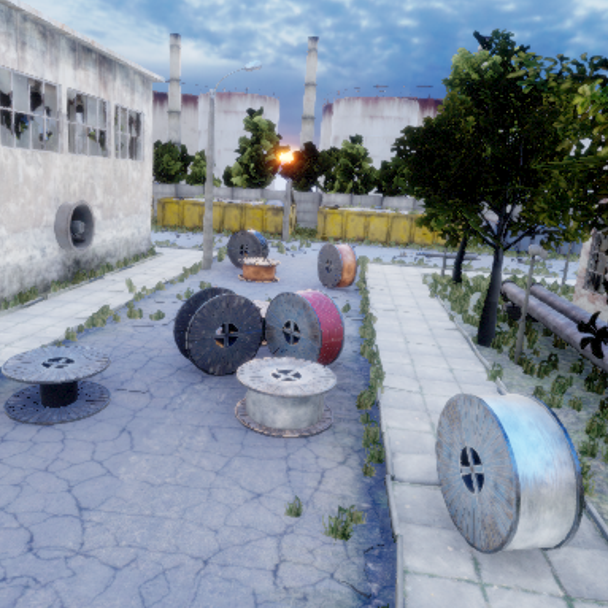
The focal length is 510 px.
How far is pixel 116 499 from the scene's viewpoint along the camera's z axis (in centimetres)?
764

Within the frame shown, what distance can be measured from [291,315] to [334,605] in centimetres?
756

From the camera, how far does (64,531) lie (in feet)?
22.6

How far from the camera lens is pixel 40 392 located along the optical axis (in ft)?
33.7

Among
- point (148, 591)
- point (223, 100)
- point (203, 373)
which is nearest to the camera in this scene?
point (148, 591)

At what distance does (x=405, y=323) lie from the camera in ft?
61.6

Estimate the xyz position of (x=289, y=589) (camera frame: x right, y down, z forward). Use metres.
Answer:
(-0.20, 3.46, 6.33)

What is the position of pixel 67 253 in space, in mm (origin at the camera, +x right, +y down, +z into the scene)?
(-10005, -2172, 20657)

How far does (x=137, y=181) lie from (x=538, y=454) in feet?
82.0

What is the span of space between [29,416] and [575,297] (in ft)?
69.2

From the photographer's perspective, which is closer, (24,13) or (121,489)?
(121,489)

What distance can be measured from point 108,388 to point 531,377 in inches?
431

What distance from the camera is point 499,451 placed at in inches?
265

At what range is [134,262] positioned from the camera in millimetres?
26519

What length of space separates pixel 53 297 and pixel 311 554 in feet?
51.1

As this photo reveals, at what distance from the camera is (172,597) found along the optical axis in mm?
6025

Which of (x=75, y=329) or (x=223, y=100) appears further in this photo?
(x=223, y=100)

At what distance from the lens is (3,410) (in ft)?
32.7

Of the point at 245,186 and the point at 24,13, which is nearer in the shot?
the point at 24,13

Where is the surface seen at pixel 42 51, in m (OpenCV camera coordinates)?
(-9.60, -9.25, 17.56)

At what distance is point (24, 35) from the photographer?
16530 mm

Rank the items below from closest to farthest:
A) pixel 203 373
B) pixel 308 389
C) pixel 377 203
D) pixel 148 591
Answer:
pixel 148 591 → pixel 308 389 → pixel 203 373 → pixel 377 203

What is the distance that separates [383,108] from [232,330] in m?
69.1
